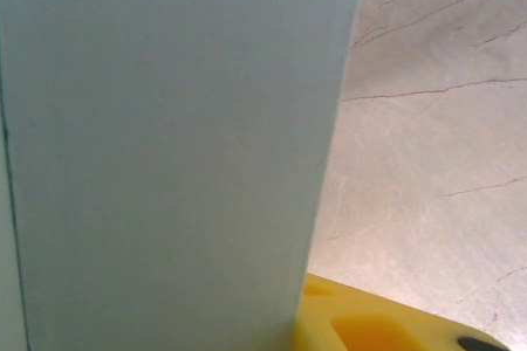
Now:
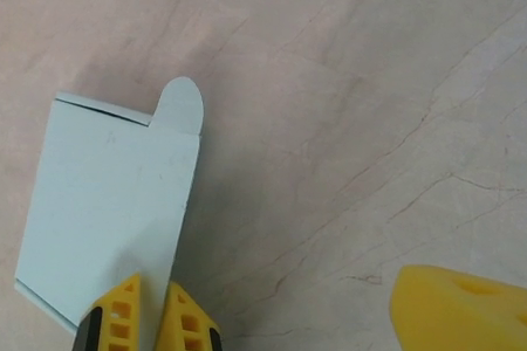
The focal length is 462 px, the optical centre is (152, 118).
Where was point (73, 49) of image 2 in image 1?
out of view
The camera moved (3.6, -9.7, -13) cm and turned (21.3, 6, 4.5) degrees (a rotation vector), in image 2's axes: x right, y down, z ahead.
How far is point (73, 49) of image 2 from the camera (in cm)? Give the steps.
In image 1: out of view, so can't triangulate
Estimated depth ≈ 39.9 cm
